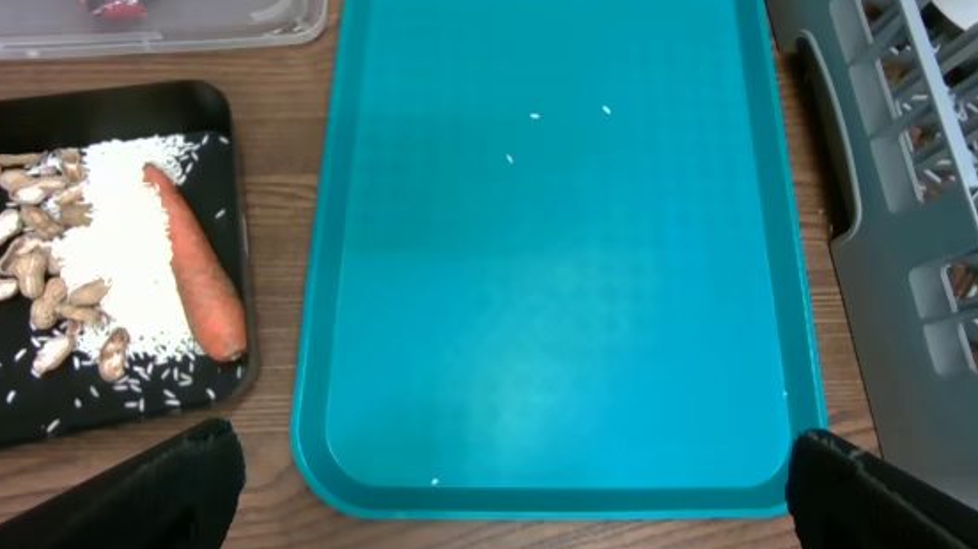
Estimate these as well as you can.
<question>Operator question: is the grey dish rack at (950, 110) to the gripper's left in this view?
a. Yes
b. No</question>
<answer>b. No</answer>
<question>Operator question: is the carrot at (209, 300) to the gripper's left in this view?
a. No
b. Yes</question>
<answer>b. Yes</answer>
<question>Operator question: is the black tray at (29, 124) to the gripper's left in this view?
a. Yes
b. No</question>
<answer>a. Yes</answer>
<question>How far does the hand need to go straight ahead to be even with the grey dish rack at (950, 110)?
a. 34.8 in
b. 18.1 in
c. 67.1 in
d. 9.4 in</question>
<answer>d. 9.4 in</answer>
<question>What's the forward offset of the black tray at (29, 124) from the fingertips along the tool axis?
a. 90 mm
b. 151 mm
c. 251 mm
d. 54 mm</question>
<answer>c. 251 mm</answer>
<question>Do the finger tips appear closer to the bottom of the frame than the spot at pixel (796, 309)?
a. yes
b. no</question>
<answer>a. yes</answer>
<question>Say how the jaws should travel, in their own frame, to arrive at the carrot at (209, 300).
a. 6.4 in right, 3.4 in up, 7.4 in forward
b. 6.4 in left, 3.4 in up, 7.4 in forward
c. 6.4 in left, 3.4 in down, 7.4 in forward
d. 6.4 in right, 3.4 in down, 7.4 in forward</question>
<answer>c. 6.4 in left, 3.4 in down, 7.4 in forward</answer>
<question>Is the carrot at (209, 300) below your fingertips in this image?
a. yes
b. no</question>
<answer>b. no</answer>
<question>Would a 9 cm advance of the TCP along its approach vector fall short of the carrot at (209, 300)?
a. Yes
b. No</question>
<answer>a. Yes</answer>
